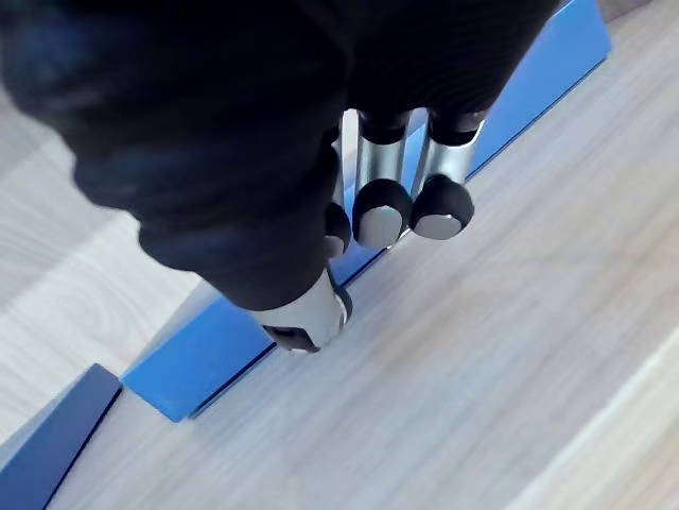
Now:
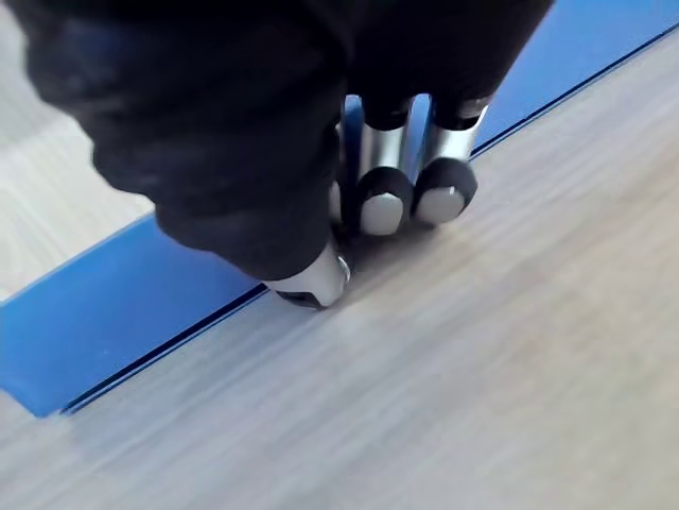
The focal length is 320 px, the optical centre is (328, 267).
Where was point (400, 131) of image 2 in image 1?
on the gripper
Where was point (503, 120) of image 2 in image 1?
hidden
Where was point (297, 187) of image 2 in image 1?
on the gripper
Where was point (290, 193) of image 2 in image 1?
on the gripper
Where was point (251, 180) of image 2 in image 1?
on the gripper
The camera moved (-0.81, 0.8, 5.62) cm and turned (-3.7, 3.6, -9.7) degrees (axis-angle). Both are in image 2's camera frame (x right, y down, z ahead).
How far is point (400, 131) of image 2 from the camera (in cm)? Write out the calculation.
Same point in image 1: it moves with the camera, so can't triangulate
Depth by eye ~ 10.6 cm
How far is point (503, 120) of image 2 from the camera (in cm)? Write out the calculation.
Same point in image 1: hidden, so can't triangulate
Depth by eye ~ 15.6 cm
